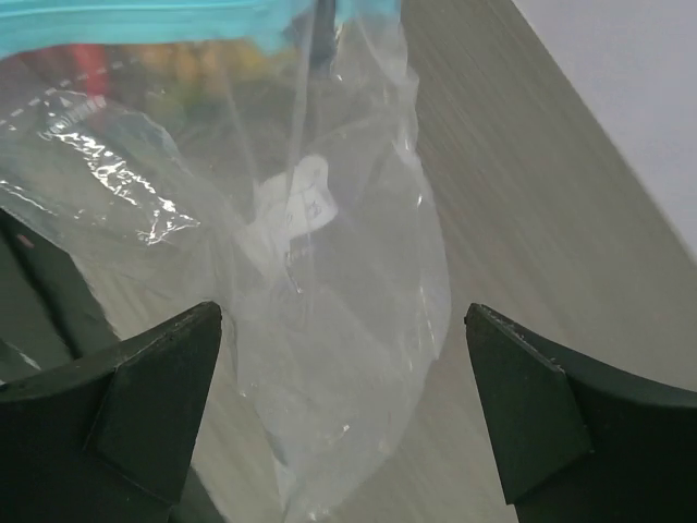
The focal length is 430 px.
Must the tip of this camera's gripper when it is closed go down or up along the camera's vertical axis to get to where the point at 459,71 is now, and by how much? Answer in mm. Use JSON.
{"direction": "up", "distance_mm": 275}

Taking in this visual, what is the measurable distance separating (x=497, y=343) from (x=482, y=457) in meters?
0.407

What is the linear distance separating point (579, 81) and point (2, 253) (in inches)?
30.05

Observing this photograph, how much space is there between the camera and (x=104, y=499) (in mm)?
82

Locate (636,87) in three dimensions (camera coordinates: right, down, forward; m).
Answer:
(0.395, -0.239, 0.582)

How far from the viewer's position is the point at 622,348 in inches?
20.83

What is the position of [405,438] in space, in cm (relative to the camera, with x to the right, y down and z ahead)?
(5.9, 18.8, 45.0)

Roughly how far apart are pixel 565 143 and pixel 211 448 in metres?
0.580

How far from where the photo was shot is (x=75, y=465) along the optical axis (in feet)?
0.234

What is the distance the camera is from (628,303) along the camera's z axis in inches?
21.52

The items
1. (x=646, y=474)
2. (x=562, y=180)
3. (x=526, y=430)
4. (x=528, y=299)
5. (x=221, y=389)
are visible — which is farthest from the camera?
(x=562, y=180)

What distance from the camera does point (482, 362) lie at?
13.3 cm

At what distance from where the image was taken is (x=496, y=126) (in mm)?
566

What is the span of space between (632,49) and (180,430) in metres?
0.697

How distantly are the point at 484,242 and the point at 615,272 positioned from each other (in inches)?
7.48

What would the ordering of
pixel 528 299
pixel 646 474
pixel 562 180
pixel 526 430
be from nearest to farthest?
pixel 646 474
pixel 526 430
pixel 528 299
pixel 562 180

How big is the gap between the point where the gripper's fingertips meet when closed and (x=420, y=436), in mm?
357

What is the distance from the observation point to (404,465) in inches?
17.47

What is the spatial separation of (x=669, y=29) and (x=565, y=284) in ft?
1.102

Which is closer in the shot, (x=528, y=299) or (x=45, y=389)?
(x=45, y=389)

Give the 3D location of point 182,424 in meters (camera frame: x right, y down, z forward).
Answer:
(-0.046, 0.045, 0.116)

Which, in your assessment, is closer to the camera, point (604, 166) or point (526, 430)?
point (526, 430)

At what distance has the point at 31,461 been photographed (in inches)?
2.46

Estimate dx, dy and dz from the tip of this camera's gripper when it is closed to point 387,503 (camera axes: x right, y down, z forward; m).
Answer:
(0.040, 0.230, 0.283)

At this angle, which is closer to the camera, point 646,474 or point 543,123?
point 646,474

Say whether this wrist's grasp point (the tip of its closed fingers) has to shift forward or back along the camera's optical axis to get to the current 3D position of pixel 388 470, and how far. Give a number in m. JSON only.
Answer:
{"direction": "forward", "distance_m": 0.290}

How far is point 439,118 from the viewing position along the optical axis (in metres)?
0.551
